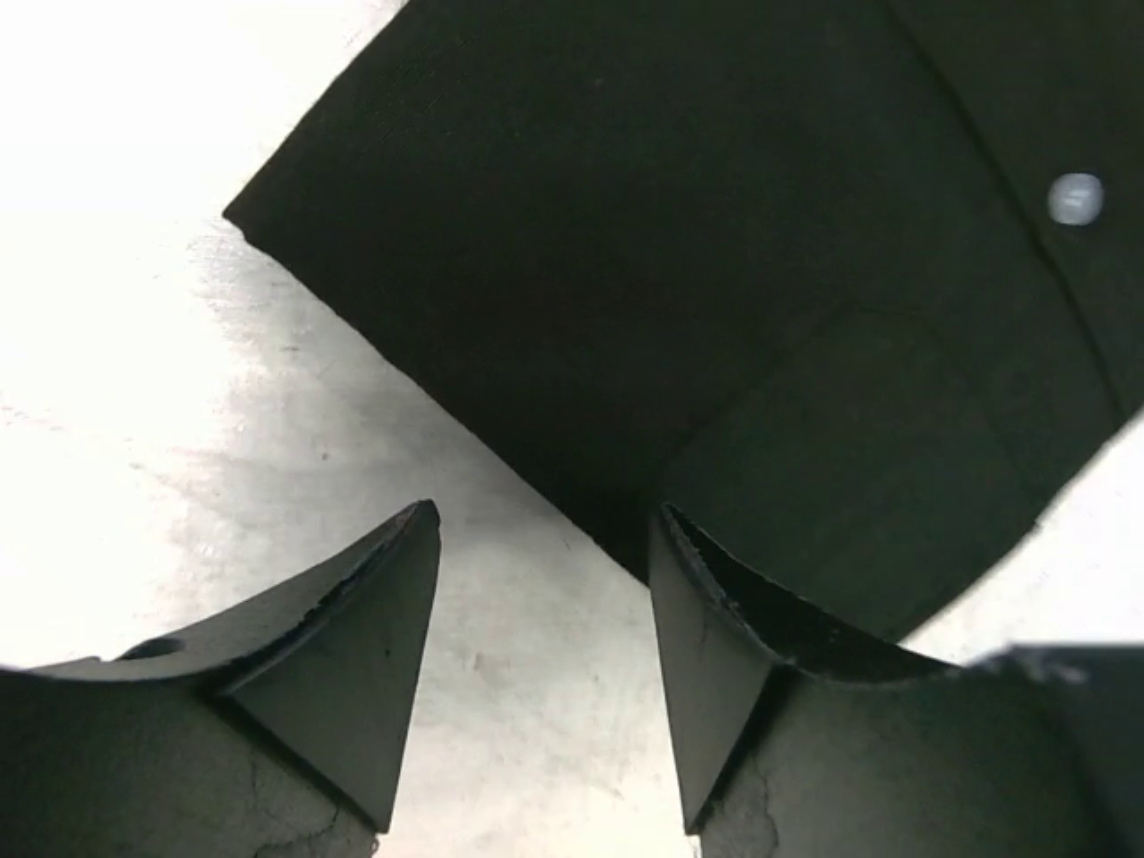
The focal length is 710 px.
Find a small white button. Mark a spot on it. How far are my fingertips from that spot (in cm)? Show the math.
Where the fingertips would meet: at (544, 518), depth: about 14.9 cm
Small white button: at (1078, 192), depth: about 20.1 cm
Forward = object depth - fingertip depth = 20.1 - 14.9 = 5.2 cm
Right of the fingertips: about 15.3 cm
Down from the fingertips: about -8.8 cm
Total distance = sqrt(forward^2 + right^2 + down^2) = sqrt(5.2^2 + 15.3^2 + (-8.8)^2) = 18.4 cm
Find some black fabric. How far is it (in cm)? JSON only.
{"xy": [621, 224], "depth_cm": 17.0}
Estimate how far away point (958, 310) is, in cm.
20.2
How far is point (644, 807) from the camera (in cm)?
22.9
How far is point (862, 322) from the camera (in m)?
0.194
